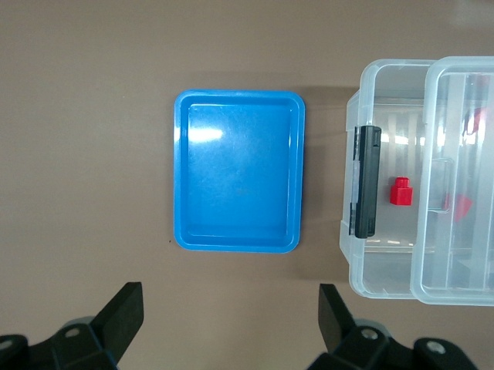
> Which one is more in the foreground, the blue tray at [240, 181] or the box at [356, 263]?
Pretty sure it's the box.
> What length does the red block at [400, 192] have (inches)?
Roughly 2.3in.
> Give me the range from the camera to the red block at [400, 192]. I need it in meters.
Close to 0.605m.
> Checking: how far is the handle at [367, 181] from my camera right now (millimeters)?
Depth: 471mm.
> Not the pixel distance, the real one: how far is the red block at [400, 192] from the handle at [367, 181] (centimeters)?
approx 18.3cm
